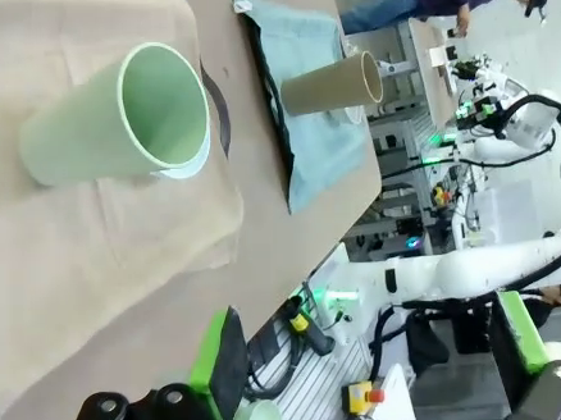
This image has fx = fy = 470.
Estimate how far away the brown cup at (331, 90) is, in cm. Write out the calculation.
True span ≈ 7.3 cm
Endpoints: (327, 65), (334, 108)
Span in pixels = √((334 - 327)² + (108 - 65)²) = 44 px
Depth = focal length × true span / span in pixels = 470 × 7.3 / 44 = 78.0 cm
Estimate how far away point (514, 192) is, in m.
2.513
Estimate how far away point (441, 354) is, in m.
2.522
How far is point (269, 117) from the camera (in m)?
0.750
